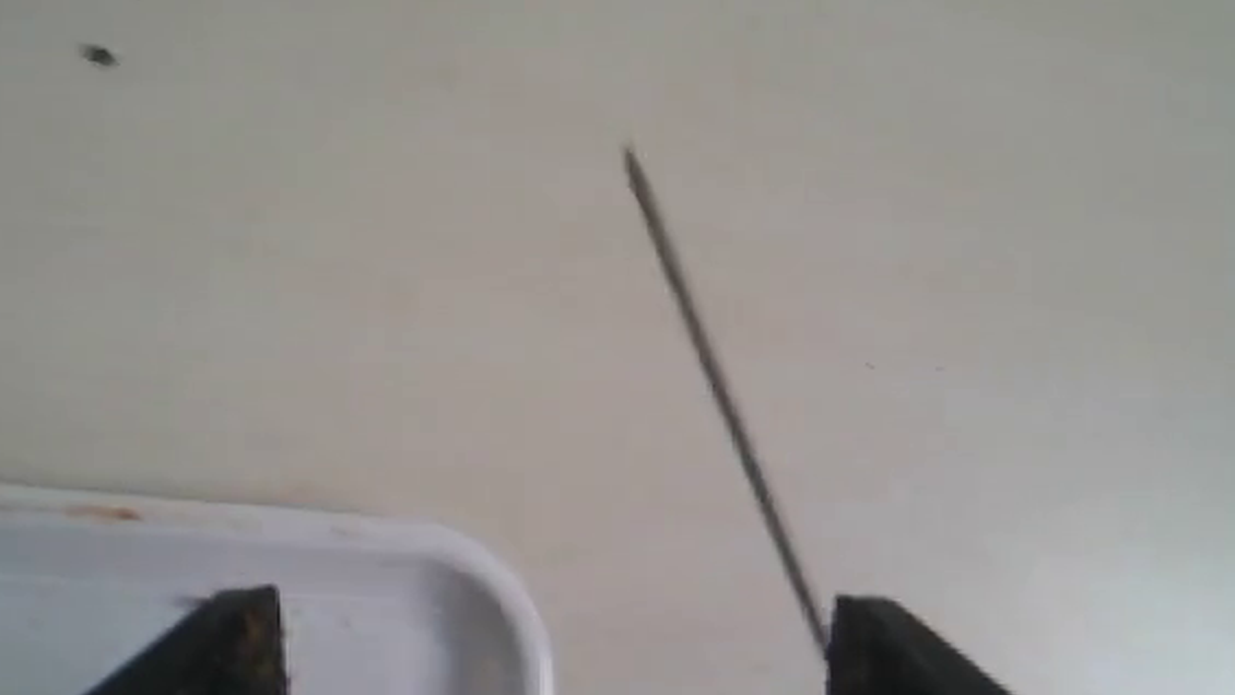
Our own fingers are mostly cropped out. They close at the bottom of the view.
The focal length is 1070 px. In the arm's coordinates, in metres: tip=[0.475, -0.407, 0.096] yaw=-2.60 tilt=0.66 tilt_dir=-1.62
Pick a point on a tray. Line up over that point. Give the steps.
Tray: at (3, 595)
Spot straight below the gripper: (341, 623)
Gap right in the picture ≈ -0.064 m
Gap up in the picture ≈ 0.007 m
Picture right, in the arm's axes = (cos(yaw), sin(yaw)) = (cos(-2.60), sin(-2.60)) = (-0.857, -0.516)
Picture up, in the arm's axes = (-sin(yaw), cos(yaw)) = (0.516, -0.857)
Move = gap right × picture right + gap up × picture up = -0.064 × (-0.857, -0.516) + 0.007 × (0.516, -0.857) = (0.058, 0.027) m
Goal = tip + move = (0.475, -0.407) + (0.058, 0.027) = (0.533, -0.380) m
Distance to move = √(0.058² + 0.027²) = 0.064 m
Already lined up (within 0.02 m)? 0.064 ≥ 0.02, so no
